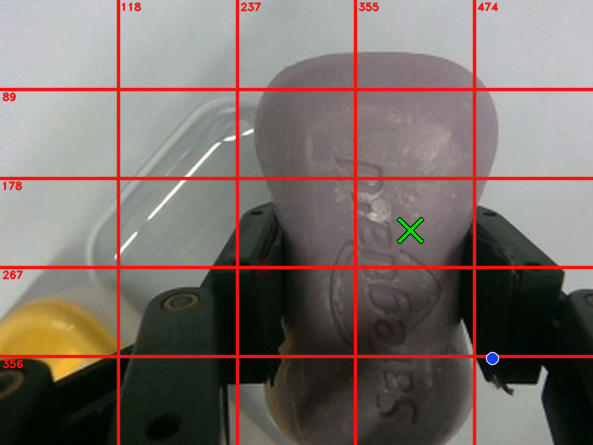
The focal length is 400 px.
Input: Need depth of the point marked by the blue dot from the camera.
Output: Close to 7.0cm.
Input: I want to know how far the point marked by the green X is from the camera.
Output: Its depth is about 6.9cm.
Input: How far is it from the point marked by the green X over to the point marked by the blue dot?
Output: It comes to 2.8cm.
